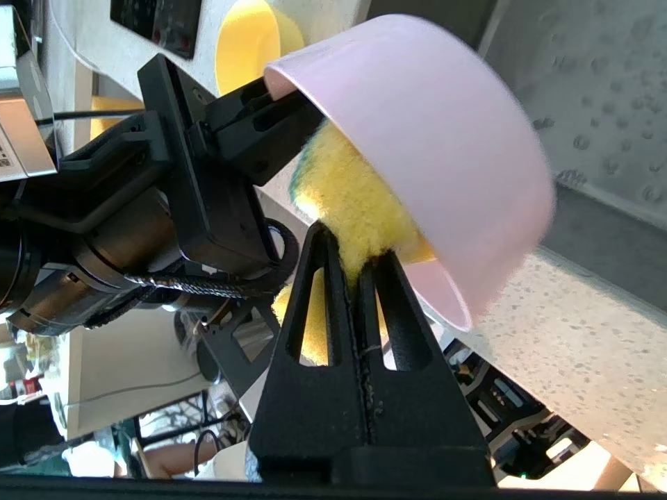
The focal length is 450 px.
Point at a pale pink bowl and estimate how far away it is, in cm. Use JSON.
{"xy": [394, 78], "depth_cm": 12.8}
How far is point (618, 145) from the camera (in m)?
0.45
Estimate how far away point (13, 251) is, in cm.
18.2
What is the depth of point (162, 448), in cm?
211.0
